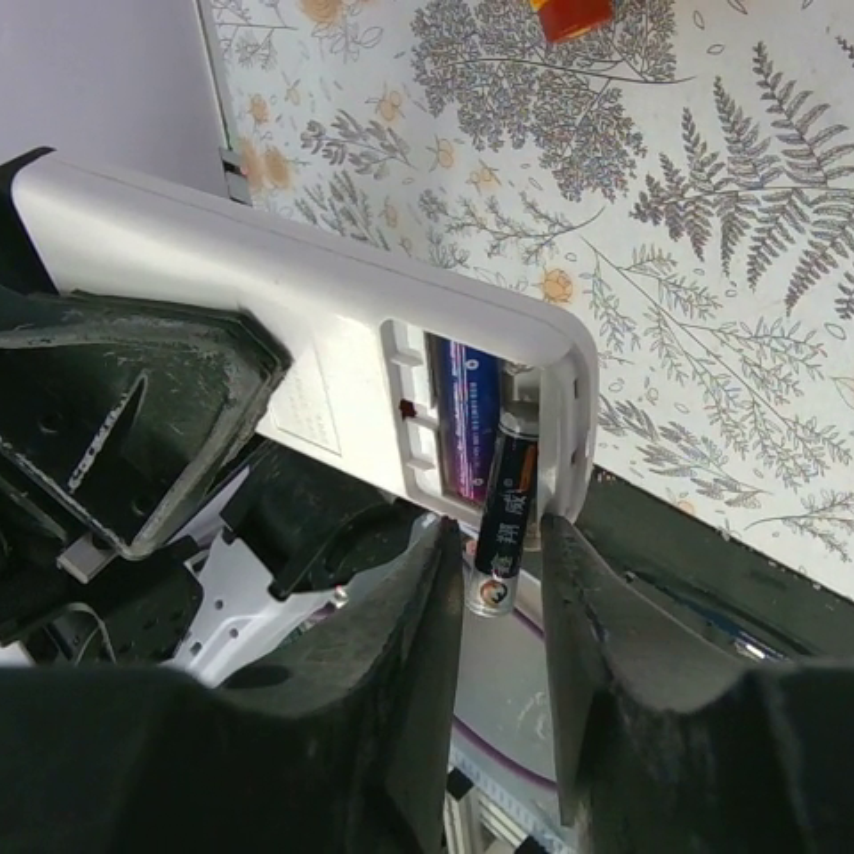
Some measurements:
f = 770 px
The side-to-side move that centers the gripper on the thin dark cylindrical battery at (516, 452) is 0.003 metres right.
